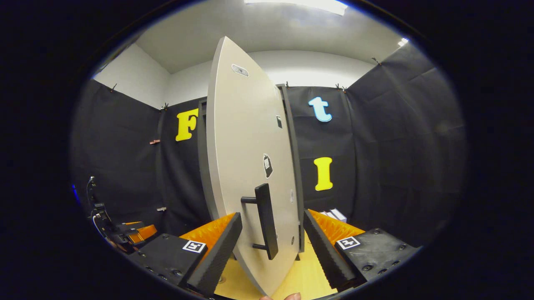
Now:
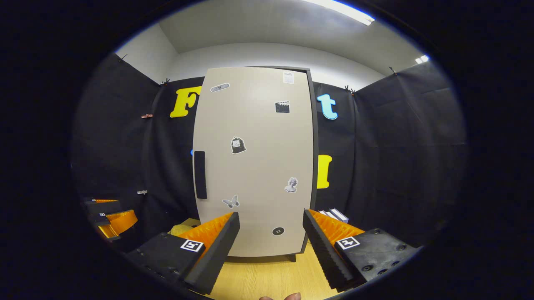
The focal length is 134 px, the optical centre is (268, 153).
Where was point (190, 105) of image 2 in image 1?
[192, 127]
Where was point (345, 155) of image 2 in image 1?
[345, 154]
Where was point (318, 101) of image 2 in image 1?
[310, 106]
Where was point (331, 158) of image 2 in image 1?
[331, 160]
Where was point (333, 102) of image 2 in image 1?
[325, 104]
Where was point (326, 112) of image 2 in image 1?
[319, 115]
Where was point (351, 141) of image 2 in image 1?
[349, 140]
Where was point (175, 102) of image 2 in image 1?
[178, 126]
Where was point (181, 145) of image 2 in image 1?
[190, 164]
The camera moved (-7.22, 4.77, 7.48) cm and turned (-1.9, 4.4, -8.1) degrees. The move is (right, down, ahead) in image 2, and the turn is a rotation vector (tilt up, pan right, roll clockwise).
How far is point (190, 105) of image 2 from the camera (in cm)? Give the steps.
In image 1: (192, 127)
Lens distortion: too large to triangulate
Depth by eye ≈ 86.9 cm
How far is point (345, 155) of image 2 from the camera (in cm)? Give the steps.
In image 1: (345, 154)
Lens distortion: too large to triangulate
Depth by eye ≈ 105.1 cm
